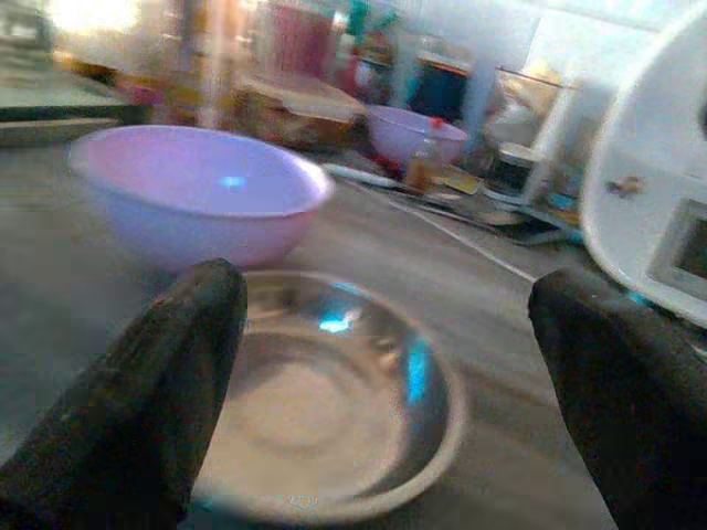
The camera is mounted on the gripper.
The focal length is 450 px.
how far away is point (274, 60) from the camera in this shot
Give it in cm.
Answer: Around 58.5 cm.
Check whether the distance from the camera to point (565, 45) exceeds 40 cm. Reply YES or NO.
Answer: YES.
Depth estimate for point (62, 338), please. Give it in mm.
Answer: Around 204 mm.
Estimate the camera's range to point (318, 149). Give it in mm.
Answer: Around 576 mm.
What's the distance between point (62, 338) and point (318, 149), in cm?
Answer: Around 42.2 cm.
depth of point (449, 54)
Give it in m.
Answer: Around 0.644 m.
